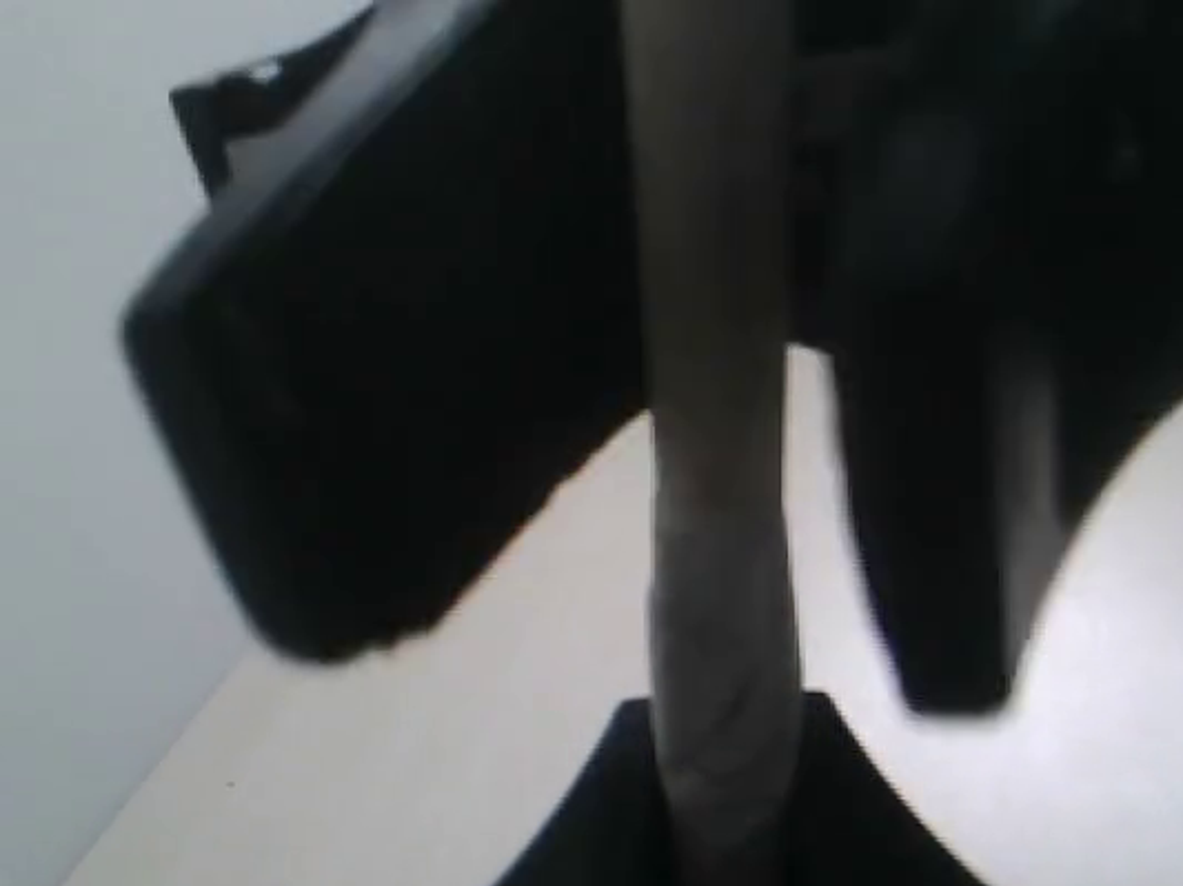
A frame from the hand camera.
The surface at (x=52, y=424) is 164 mm above the tabletop.
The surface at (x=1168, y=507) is 0 mm above the tabletop.
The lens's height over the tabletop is 295 mm.
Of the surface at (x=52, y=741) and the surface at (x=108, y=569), the surface at (x=108, y=569) is higher.
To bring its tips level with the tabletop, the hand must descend 214 mm.
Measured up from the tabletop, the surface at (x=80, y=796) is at 23 mm.
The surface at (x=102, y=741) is 34 mm above the tabletop.
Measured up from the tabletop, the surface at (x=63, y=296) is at 208 mm.
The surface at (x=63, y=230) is 232 mm above the tabletop.
